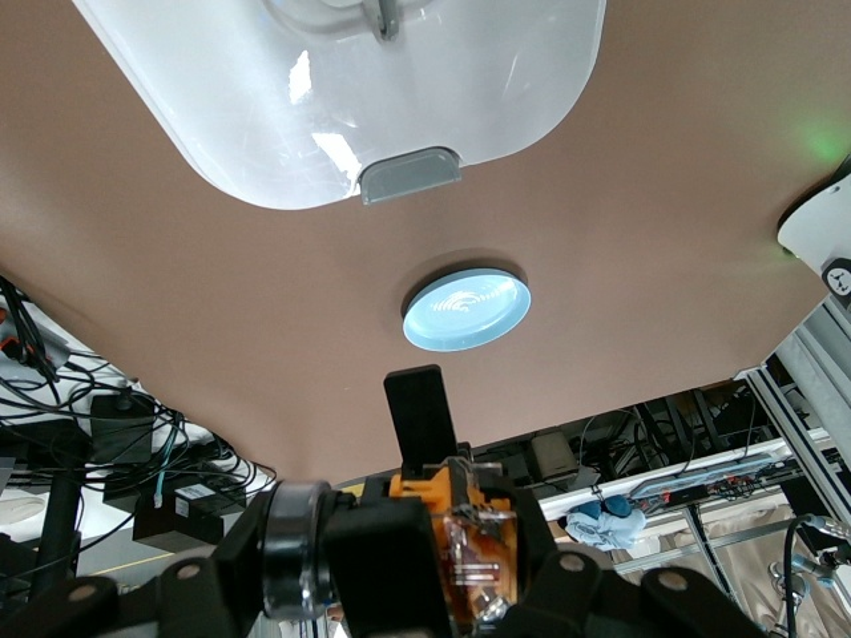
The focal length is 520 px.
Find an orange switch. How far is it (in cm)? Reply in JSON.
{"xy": [467, 537], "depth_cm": 12.8}
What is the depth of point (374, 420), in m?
1.01
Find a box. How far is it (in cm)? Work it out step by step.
Position in the image: (400, 105)
Endpoints: (145, 105), (573, 105)
Size in pixels = 573 - 145 = 428 px
Real size: about 23.2 cm
Distance = focal length * real size / size in pixels = 520 * 23.2 / 428 = 28.2 cm
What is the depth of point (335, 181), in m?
0.31
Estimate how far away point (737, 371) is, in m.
1.24
